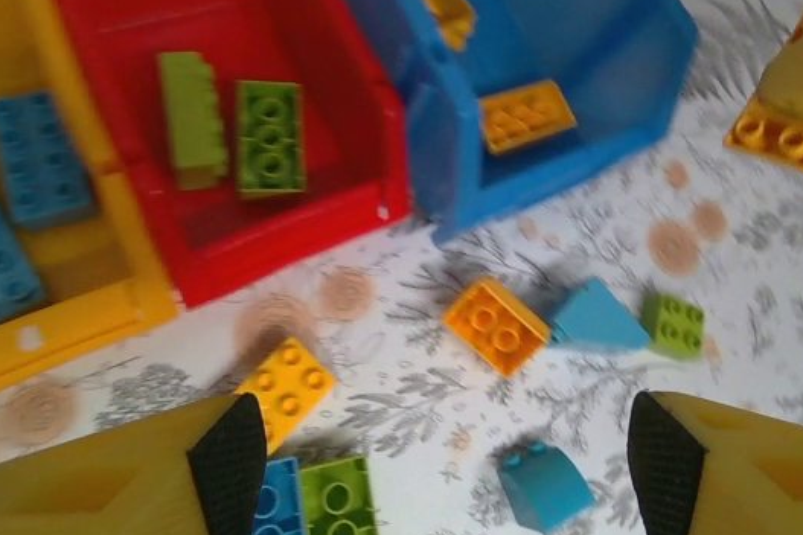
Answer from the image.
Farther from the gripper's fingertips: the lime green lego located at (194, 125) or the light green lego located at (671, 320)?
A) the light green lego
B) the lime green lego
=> A
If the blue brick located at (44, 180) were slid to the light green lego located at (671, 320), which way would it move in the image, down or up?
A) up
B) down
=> B
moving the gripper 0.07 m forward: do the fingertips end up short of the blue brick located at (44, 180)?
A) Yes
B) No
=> A
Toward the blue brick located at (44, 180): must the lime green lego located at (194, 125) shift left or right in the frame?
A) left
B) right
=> A
